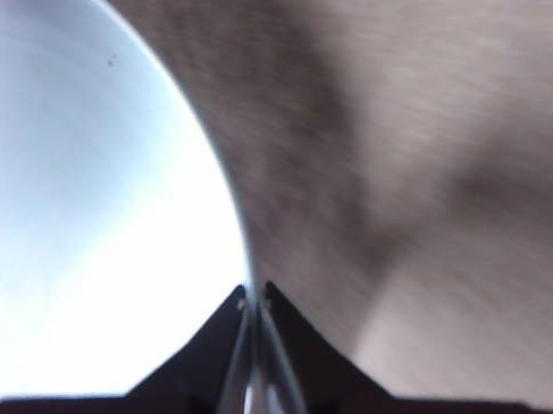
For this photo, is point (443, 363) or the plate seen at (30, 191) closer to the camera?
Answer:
point (443, 363)
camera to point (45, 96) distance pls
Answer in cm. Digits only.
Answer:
16.4
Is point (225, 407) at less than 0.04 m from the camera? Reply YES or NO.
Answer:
NO.
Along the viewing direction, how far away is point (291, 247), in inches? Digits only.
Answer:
6.2
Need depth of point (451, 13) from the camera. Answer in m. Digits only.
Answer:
0.128
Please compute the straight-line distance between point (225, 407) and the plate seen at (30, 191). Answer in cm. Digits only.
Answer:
12.0
